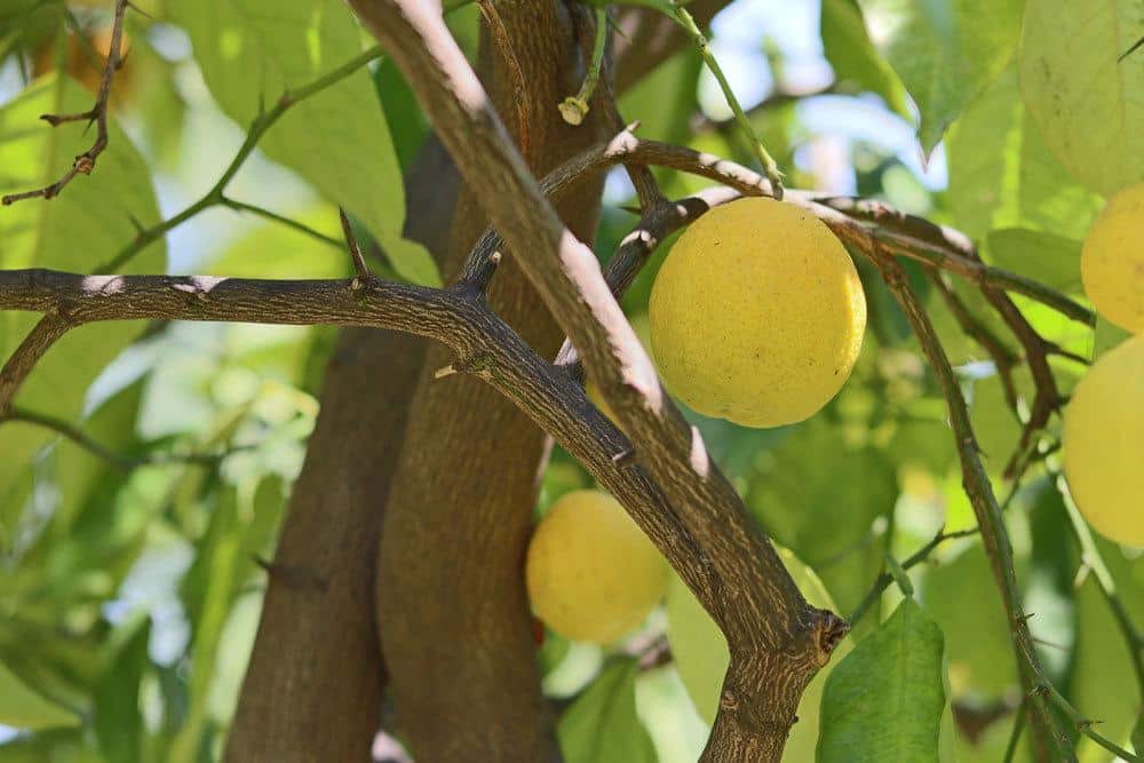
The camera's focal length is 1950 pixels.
Operator: For my lab report, what is the width of the ripe lemon at <756, 315> (mm)?
Robot: 70 millimetres
Operator: which of the ripe lemon at <756, 315> and the thin twig at <239, 160> does the camera see from farther away
Robot: The thin twig
Operator: What distance separates the ripe lemon at <756, 315> from the lemon stem attachment at <590, 79> (mm)?
Robot: 89 millimetres
Operator: From this vantage point, how far off is the lemon stem attachment at <590, 79> (mm)?
Robot: 573 millimetres
